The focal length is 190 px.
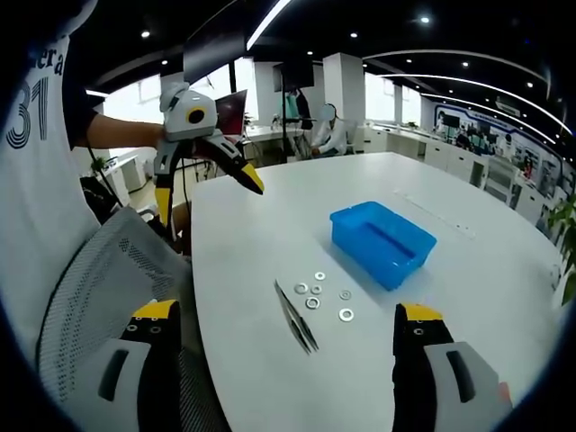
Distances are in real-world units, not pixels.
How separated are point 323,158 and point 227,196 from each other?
1.752ft

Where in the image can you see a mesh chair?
[100, 298]

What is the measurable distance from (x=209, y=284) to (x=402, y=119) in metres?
6.581

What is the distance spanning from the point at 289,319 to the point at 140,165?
4.547 meters

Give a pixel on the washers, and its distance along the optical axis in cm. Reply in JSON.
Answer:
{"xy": [316, 289], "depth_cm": 26.0}

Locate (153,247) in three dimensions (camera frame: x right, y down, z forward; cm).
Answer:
(-21.4, 4.2, 24.3)

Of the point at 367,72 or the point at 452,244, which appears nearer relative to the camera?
the point at 452,244

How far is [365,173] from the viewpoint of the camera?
69.5 cm

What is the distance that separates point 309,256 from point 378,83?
5816 millimetres

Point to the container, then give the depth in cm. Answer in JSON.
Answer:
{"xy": [382, 242], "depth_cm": 33.5}

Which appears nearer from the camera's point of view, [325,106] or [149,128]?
[149,128]

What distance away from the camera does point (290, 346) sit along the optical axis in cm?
18.7

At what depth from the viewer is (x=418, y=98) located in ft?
14.358

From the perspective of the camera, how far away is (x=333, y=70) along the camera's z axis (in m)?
3.269

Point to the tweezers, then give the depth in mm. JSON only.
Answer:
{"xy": [296, 328], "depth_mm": 209}

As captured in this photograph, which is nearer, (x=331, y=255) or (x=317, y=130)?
(x=331, y=255)

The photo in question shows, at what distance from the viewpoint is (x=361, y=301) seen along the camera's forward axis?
23.4 cm

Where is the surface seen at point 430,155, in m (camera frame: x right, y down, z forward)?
(1.978, -0.913, 2.010)

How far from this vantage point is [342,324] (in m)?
0.208

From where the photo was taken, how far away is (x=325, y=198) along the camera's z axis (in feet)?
1.667

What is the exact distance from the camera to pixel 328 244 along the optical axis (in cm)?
34.7
